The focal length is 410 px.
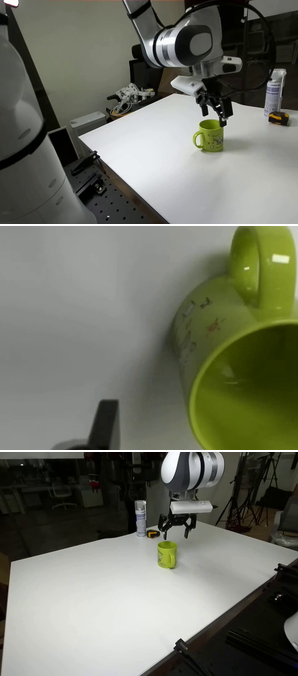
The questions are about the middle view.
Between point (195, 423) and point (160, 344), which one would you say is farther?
point (160, 344)

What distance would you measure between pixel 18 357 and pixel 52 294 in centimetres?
5.3

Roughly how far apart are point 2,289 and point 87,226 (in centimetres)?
6.8

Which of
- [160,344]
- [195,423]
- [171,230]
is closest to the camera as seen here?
[195,423]

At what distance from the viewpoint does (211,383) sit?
0.272m

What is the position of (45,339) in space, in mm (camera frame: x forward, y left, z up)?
(277, 70, -1)

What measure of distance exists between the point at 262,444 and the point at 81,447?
137 millimetres

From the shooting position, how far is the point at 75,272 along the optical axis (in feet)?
0.853

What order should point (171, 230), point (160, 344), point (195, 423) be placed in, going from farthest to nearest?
point (160, 344) > point (171, 230) > point (195, 423)

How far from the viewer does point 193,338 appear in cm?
21.5

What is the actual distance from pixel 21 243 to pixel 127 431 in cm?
15.3

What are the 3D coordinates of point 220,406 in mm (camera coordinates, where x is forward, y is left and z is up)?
(254, -45, -44)

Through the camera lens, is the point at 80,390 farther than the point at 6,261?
Yes

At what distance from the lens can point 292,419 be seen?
0.750 feet

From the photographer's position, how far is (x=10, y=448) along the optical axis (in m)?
0.311

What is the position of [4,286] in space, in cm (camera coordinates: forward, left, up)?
(26.2, 9.2, 3.2)

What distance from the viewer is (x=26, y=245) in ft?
0.828

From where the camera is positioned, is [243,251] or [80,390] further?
[80,390]

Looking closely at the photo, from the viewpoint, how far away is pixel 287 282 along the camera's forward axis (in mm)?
185

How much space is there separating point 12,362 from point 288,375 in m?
0.183

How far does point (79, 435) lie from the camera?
0.310 m

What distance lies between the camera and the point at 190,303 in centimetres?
25.4

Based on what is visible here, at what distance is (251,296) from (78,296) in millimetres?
113
